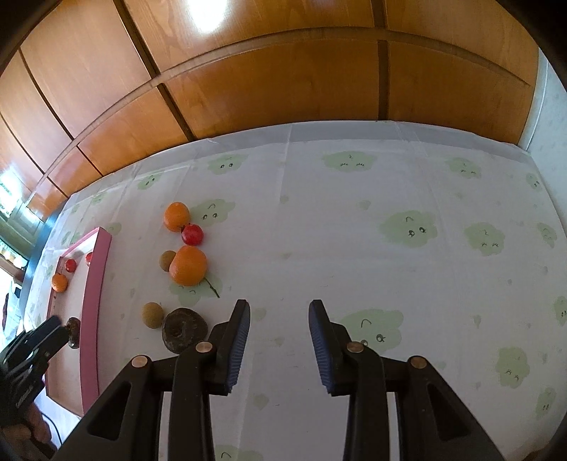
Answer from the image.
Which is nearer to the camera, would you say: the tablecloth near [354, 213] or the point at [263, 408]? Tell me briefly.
The point at [263, 408] is nearer the lens.

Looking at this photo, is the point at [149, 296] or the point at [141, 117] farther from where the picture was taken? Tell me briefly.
That would be the point at [141, 117].

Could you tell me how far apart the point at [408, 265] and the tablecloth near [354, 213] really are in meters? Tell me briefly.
0.078 m

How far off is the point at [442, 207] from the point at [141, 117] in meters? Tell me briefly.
Estimated: 0.547 m.

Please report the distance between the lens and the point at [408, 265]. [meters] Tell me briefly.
That's 0.176 m.

